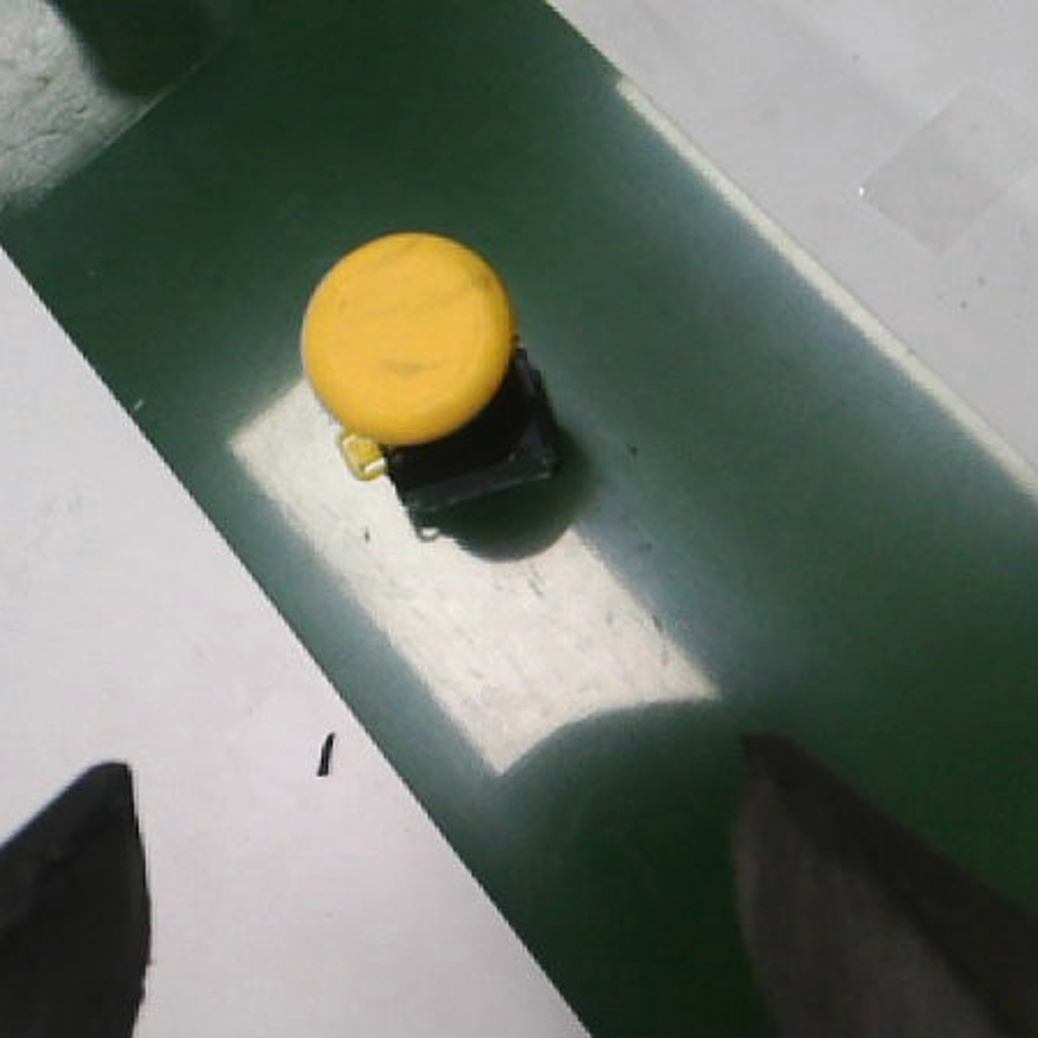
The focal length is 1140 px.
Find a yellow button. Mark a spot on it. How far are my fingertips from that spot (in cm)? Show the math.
Where the fingertips would meet: pixel (456, 841), depth ≈ 11.7 cm
Yellow button: pixel (412, 324), depth ≈ 19.5 cm
Forward = object depth - fingertip depth = 19.5 - 11.7 = 7.8 cm
Right of the fingertips ≈ -0.6 cm
Down from the fingertips ≈ -6.7 cm
Total distance = √(forward² + right² + down²) = √(7.8² + (-0.6)² + (-6.7)²) = 10.3 cm
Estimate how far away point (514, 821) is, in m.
0.248
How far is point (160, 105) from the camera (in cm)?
30.3
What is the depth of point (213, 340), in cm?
28.6
